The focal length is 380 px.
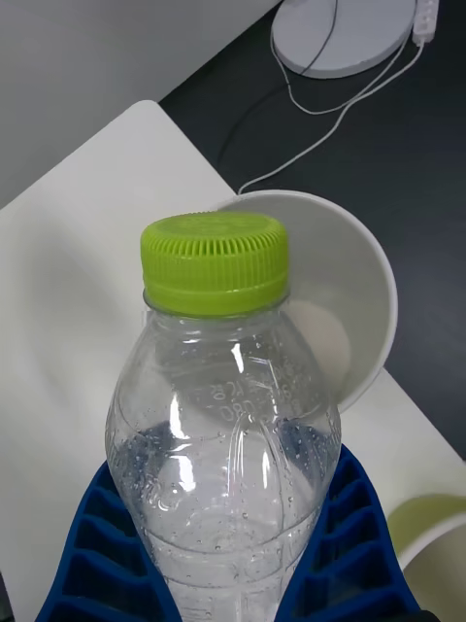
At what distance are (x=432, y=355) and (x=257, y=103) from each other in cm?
122.1

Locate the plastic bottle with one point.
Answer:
(222,437)

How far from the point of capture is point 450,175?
1.27m

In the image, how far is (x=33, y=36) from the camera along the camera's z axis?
1.29 metres

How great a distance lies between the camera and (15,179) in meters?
1.64

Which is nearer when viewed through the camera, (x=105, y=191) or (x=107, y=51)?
(x=105, y=191)

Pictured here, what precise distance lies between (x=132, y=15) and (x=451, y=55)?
1.21 metres

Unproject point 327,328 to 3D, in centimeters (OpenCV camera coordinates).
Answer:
(13.1, 1.8, 50.8)

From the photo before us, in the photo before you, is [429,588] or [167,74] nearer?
[429,588]

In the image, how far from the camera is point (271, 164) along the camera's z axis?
148.7 centimetres

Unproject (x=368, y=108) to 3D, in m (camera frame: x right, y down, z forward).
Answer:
(0.532, -0.786, 1.445)

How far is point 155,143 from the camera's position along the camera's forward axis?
700mm

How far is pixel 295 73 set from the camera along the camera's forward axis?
1601mm

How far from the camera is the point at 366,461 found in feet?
1.50

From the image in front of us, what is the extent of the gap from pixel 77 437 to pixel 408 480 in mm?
457

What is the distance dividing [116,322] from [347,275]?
38.2 cm

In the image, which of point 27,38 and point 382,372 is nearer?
point 382,372

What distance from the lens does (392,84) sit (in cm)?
145.1
